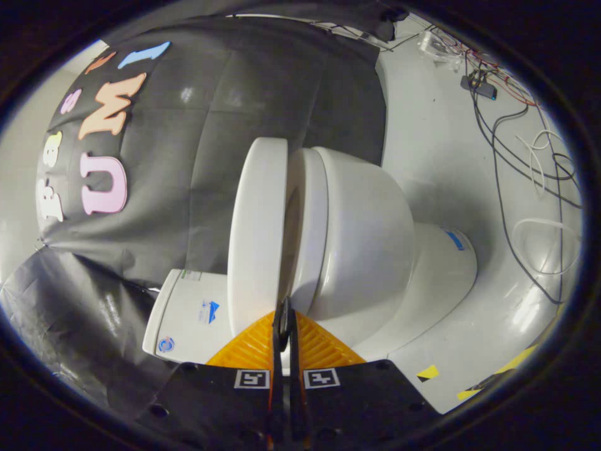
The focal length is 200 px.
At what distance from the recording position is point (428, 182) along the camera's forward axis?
0.517 meters

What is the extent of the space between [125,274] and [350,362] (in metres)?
1.093

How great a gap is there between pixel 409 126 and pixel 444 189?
0.321m

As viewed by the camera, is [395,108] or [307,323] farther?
[395,108]

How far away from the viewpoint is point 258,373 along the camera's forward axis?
6.0 cm

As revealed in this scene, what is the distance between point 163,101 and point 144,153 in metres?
0.257

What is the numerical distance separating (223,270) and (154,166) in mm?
554

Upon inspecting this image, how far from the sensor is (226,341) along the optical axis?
0.381m

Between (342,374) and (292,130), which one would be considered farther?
(292,130)

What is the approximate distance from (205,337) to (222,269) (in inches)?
16.59

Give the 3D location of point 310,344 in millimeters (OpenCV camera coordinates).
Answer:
(6, 71, 90)

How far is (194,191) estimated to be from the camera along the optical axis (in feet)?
2.181

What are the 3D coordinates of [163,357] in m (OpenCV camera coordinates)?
(-0.312, 0.349, 0.295)

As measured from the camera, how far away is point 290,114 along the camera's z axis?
626mm

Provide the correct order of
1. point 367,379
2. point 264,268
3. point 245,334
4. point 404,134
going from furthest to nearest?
point 404,134
point 264,268
point 245,334
point 367,379

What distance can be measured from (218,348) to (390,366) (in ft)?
1.484

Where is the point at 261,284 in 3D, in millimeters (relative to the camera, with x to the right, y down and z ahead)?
(-25, 44, 126)

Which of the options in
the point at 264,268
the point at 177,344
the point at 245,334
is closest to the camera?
the point at 245,334

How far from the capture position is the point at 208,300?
47.2 cm

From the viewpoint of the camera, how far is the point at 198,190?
66.7 cm

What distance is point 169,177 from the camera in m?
0.631

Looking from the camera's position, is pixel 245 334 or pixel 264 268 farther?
pixel 264 268

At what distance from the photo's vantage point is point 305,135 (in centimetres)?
66.0
